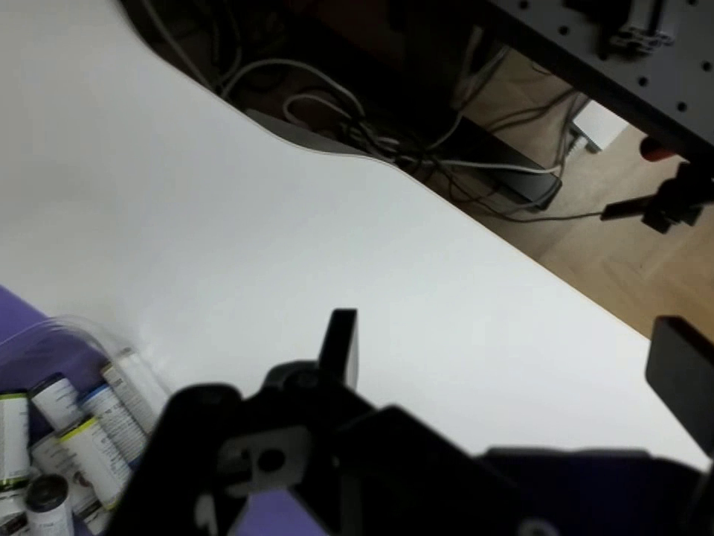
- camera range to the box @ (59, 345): 0.417 m
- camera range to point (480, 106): 1.126 m
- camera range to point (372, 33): 1.122 m
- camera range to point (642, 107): 0.379 m
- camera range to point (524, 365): 0.393 m
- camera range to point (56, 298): 0.418 m
